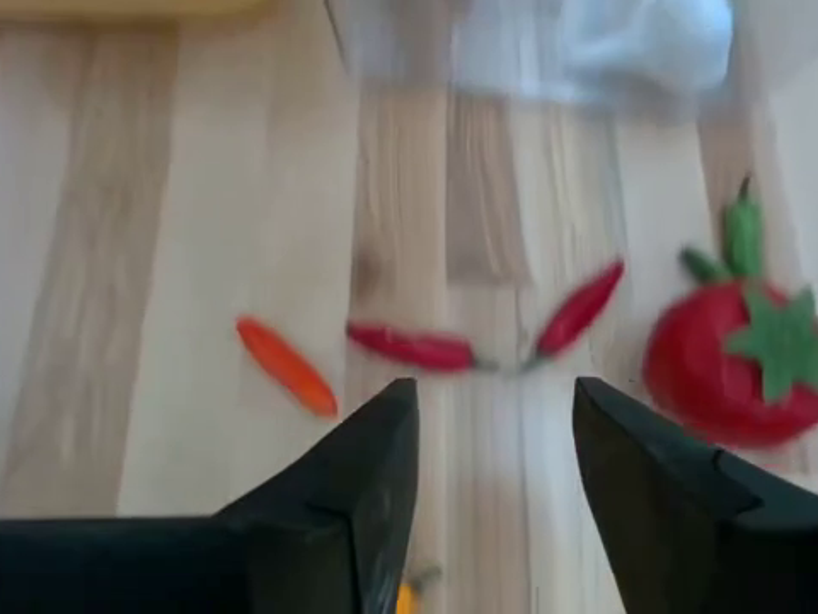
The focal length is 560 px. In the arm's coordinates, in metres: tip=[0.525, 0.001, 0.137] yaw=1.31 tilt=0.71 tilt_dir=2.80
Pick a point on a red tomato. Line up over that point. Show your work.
Red tomato: pixel (735, 364)
Going straight down, the gripper lands at: (446, 461)
Gap right in the image ≈ 0.096 m
Gap up in the image ≈ 0.029 m
Image right, in the arm's axes = (cos(yaw), sin(yaw)) = (cos(1.31), sin(1.31)) = (0.258, 0.966)
Image up, in the arm's axes = (-sin(yaw), cos(yaw)) = (-0.966, 0.258)
Move = gap right · image right + gap up · image up = 0.096 · (0.258, 0.966) + 0.029 · (-0.966, 0.258) = (-0.003, 0.100) m
New position = tip + move = (0.525, 0.001) + (-0.003, 0.100) = (0.522, 0.101) m
Distance to move = √((-0.003)² + 0.100²) = 0.100 m
Lined up already (within 0.02 m)? 0.100 ≥ 0.02, so no
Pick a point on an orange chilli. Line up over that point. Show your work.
Orange chilli: pixel (285, 367)
Going straight down, the gripper lands at: (446, 461)
Gap right in the image ≈ -0.068 m
Gap up in the image ≈ 0.036 m
Image right, in the arm's axes = (cos(yaw), sin(yaw)) = (cos(1.31), sin(1.31)) = (0.258, 0.966)
Image up, in the arm's axes = (-sin(yaw), cos(yaw)) = (-0.966, 0.258)
Move = gap right · image right + gap up · image up = -0.068 · (0.258, 0.966) + 0.036 · (-0.966, 0.258) = (-0.052, -0.056) m
New position = tip + move = (0.525, 0.001) + (-0.052, -0.056) = (0.473, -0.055) m
Distance to move = √((-0.052)² + (-0.056)²) = 0.076 m
Lined up already (within 0.02 m)? 0.076 ≥ 0.02, so no
